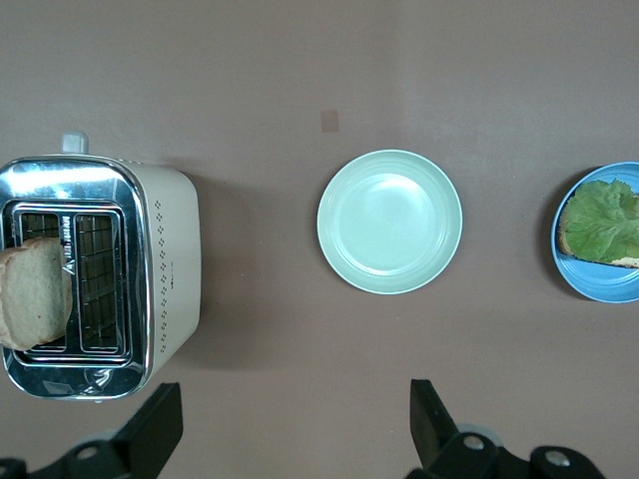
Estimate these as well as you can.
What is the fingertip distance to the bread slice @ <36, 299> (centimetres)?
Answer: 33.1 centimetres
Tell me whether the toaster @ <123, 217> is above or below the gripper axis in the wrist view, and how far. I need it in centimetres.
Answer: up 7.0 centimetres
How far does the TCP still need to travel forward to reach the level of the plate @ <389, 214> (centimetres)?
Answer: 38.9 centimetres
Report the distance the toaster @ <123, 217> lies ahead of the fingertips along the gripper's heading. I need it in centimetres.
Answer: 21.4 centimetres
which direction should the robot hand go, and how much, to face the plate @ <389, 214> straight on
I need it in centimetres.
Answer: right 10.4 centimetres / up 7.0 centimetres
Does the toaster @ <123, 217> appear on the left or right relative to the tool tip?
Answer: left
